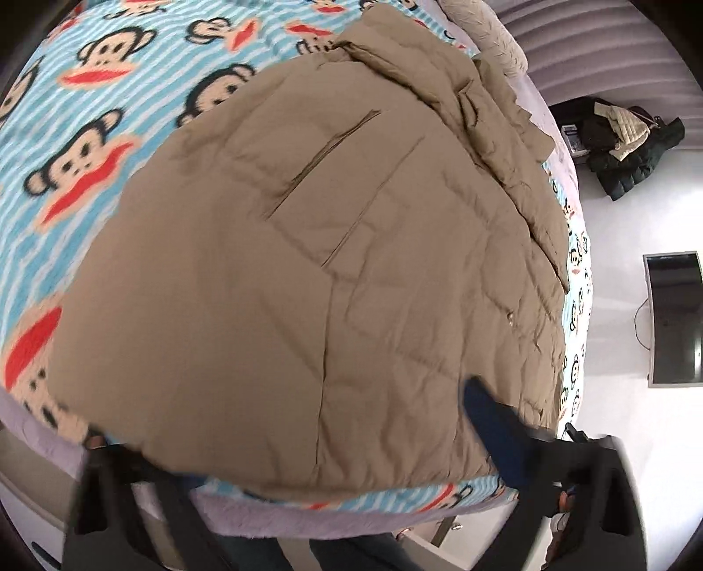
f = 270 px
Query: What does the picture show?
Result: A tan padded garment lies spread out on a bed with a blue striped, monkey-face patterned cover, seen from above between two dark gripper fingers.
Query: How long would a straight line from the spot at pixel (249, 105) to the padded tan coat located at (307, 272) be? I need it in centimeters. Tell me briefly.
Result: 9.8 cm or so.
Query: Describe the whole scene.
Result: A wide-angle view looks down at a tan padded garment laid on a blue striped cover printed with monkey faces that have big red mouths. Dark gripper fingers show at the bottom, and part of a person's dark-clothed legs is visible between them. On the right are a pale wall with a dark screen-like panel, some dark clothing hanging up, and a greyish pleated curtain.
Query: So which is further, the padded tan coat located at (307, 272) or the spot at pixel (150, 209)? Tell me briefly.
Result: Looks like the padded tan coat located at (307, 272).
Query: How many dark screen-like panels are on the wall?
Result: One.
